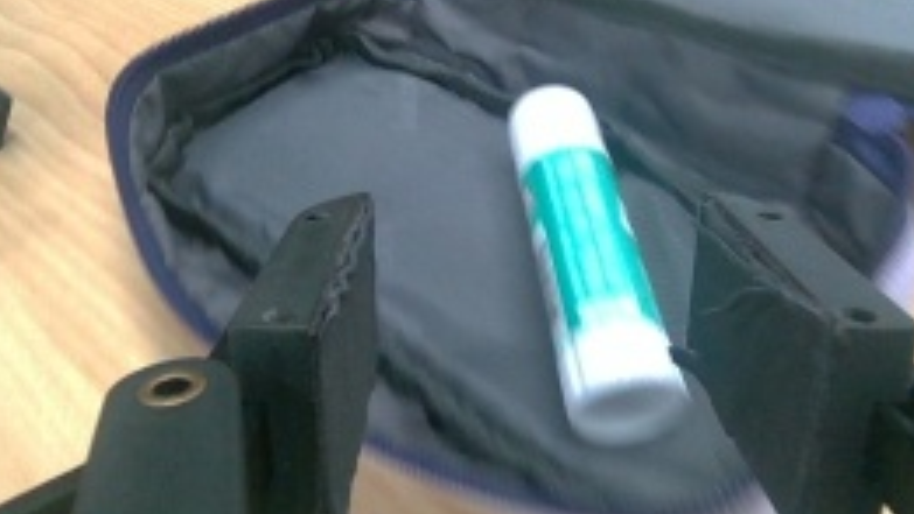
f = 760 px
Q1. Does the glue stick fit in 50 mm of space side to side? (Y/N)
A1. Y

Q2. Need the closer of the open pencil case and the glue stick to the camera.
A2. the glue stick

